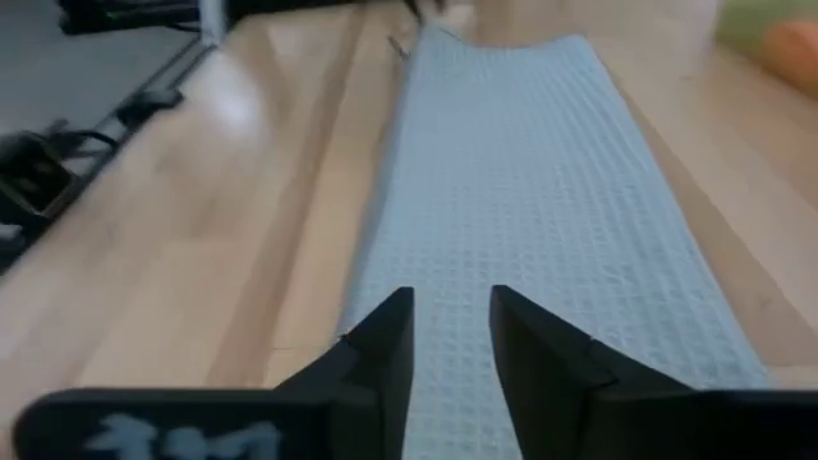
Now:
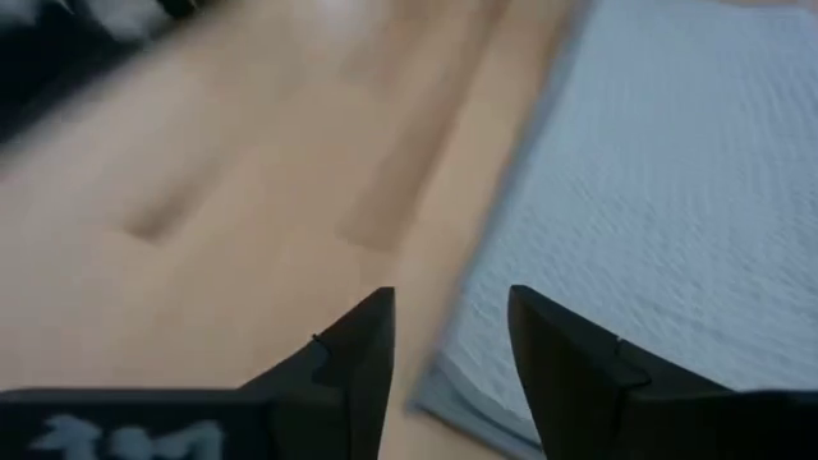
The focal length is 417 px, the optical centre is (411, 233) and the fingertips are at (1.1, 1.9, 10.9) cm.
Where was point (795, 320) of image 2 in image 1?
[622, 310]
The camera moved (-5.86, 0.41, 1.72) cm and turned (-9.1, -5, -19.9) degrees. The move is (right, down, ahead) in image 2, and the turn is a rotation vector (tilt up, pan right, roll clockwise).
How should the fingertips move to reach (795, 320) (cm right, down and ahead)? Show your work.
Match in image 1: (622, 310)
Lens distortion: small
Without the rotation = (622, 310) rotated by (9.1, 5, 19.9) degrees = (633, 320)
Parallax in x = 633 - 795 = -162 px
Pixels from centre = 633 - 411 = 222 px
Depth = (focal length × move right - pixels from centre × move ahead) / parallax = (417 × (-5.86) - 222 × 1.72) / (-162) = (-2443.62 - 381.84) / (-162) = -2825.46 / (-162) = 17.4 cm
Right of the camera ≈ 16.2 cm
Down from the camera ≈ 3.7 cm
From the fingertips = (right, down, depth) - fingertips = (16.2, 3.7, 17.4) - (1.1, 1.9, 10.9) = (15.1, 1.8, 6.5) cm
Between the fingers? no
